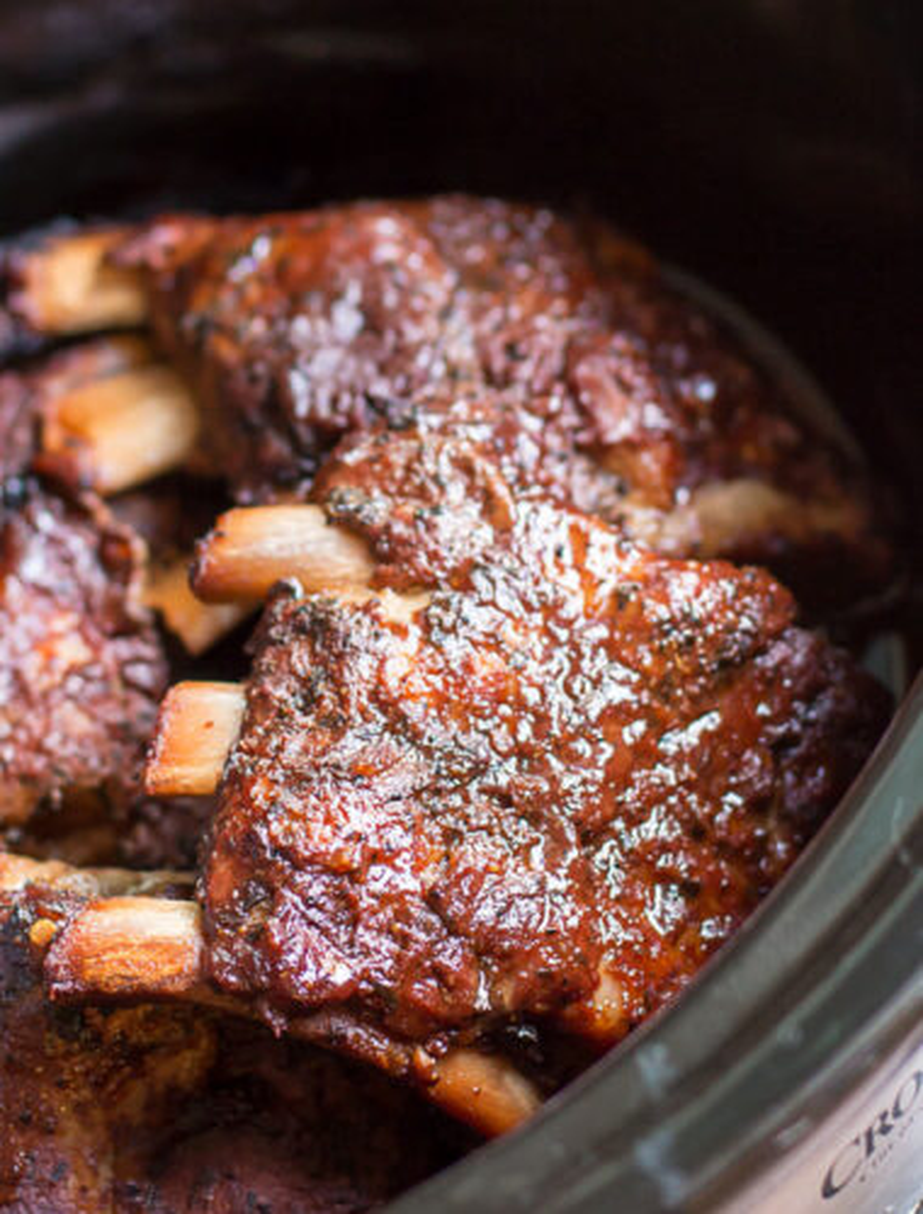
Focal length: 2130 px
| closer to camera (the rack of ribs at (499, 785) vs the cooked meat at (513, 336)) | The rack of ribs |
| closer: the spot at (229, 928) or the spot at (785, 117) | The spot at (229, 928) |
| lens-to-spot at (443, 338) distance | 37.4 centimeters |
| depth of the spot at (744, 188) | 42.7 centimeters |
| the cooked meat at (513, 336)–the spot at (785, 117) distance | 7.6 centimeters |
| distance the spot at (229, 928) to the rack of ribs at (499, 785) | 4.4 centimeters |
